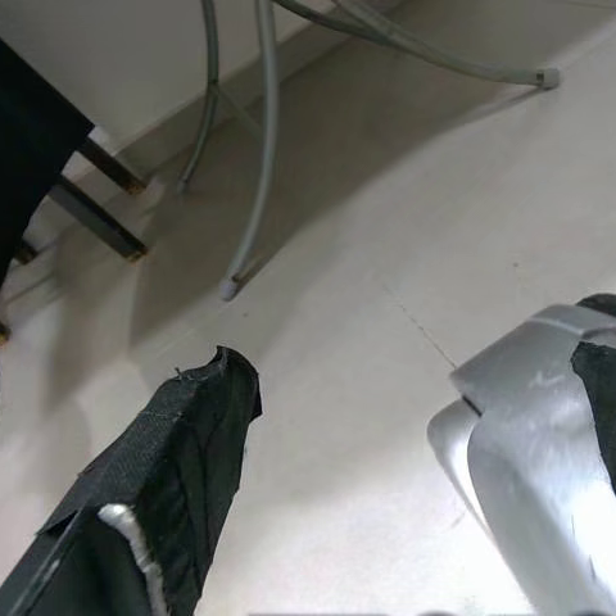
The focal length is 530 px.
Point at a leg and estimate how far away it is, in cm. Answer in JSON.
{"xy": [72, 199], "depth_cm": 90.3}
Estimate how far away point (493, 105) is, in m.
0.84
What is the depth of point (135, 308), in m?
0.89
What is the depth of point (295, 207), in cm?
88.7
